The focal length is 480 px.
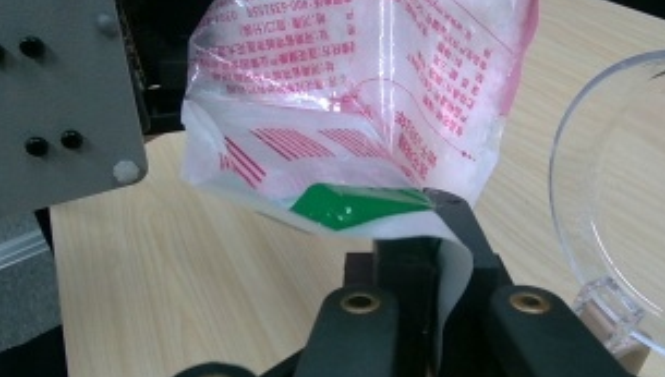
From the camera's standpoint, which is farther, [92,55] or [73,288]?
[73,288]

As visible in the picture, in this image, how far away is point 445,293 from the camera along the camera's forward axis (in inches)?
3.09

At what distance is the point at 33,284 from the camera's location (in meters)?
1.19

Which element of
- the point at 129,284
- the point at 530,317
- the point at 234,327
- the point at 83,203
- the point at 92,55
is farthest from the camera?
the point at 83,203

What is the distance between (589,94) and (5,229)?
1556mm

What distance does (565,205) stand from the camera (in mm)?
150

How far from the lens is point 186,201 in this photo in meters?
0.38

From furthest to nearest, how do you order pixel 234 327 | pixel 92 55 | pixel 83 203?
pixel 83 203 > pixel 234 327 > pixel 92 55

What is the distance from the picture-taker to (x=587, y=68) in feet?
1.39

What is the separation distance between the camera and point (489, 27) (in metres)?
0.14

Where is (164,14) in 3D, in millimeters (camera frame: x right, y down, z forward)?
(-54, -57, 160)

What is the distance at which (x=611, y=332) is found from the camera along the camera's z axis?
5.64 inches

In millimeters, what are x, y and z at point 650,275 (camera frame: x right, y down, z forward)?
(181, 50, 252)

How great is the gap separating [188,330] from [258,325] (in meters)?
0.04

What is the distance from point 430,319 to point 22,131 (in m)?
0.09

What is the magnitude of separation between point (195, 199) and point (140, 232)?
0.05 meters

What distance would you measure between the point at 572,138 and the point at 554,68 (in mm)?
333

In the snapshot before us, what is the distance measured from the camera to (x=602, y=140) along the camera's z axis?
5.70 inches

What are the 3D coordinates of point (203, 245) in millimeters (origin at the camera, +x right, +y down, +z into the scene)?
(-89, 40, 340)

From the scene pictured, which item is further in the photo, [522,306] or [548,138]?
[548,138]

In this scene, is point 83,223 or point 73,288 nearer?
point 73,288

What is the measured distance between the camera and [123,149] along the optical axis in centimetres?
11.7

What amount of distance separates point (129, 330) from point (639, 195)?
1.110 ft
